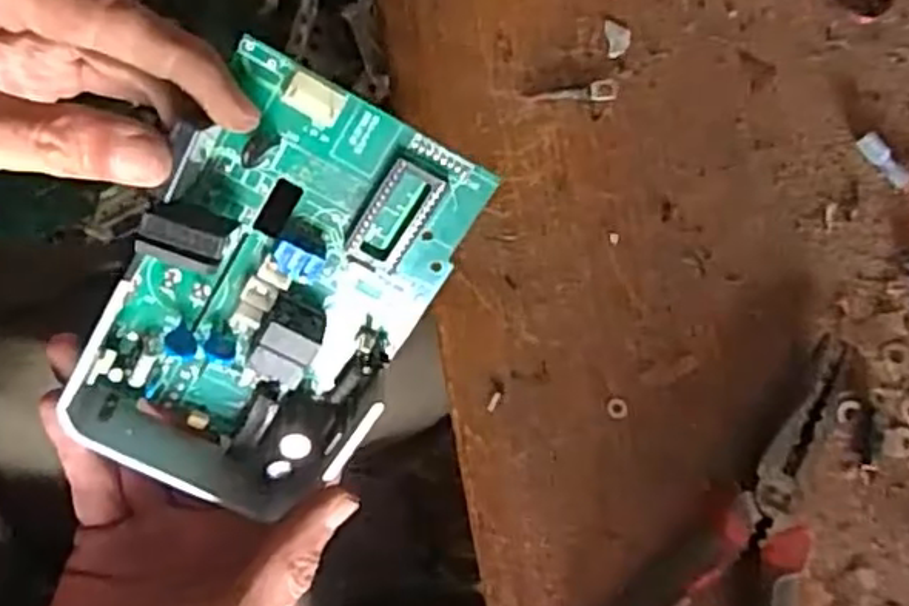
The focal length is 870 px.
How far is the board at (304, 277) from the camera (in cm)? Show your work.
Endpoints: (364, 98), (165, 486)
True size ≈ 13.7 cm
Apparent size = √((364 − 165)² + (486 − 98)²) = 436 px
Distance from the camera = focal length × true size / apparent size = 870 × 13.7 / 436 = 27.3 cm
